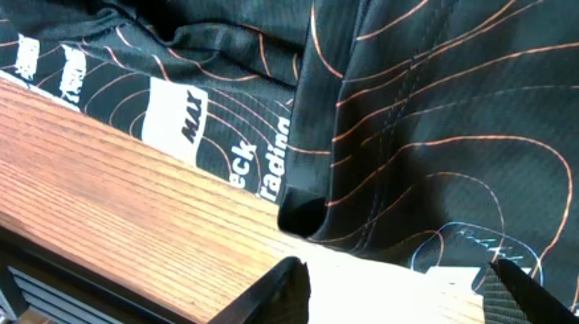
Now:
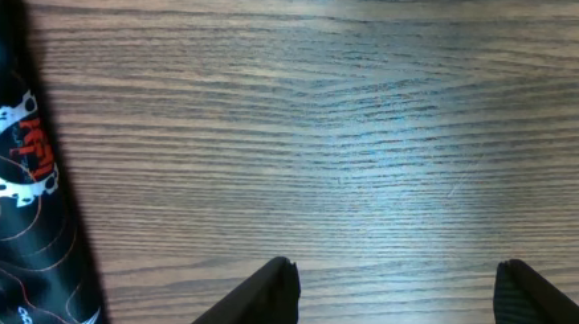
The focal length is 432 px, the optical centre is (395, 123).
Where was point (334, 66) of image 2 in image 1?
out of view
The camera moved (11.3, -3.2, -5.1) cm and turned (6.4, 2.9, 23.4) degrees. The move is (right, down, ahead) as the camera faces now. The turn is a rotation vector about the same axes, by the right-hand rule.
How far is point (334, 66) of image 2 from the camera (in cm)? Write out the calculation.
Same point in image 1: out of view, so can't triangulate
Estimated depth: about 14.6 cm
